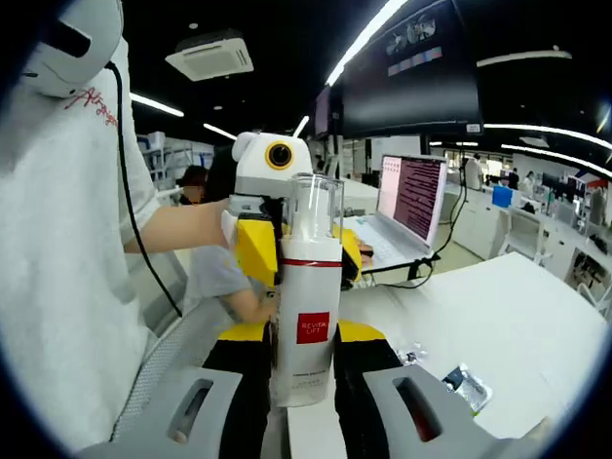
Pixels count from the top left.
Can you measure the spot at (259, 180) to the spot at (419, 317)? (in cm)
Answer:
48.5 cm.
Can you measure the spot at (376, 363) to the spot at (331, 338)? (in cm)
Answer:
3.1 cm.
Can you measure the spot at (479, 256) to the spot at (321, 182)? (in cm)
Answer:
299.5 cm.
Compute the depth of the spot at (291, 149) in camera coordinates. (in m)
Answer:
0.186 m.
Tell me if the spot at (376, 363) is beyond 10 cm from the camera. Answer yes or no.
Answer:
No.
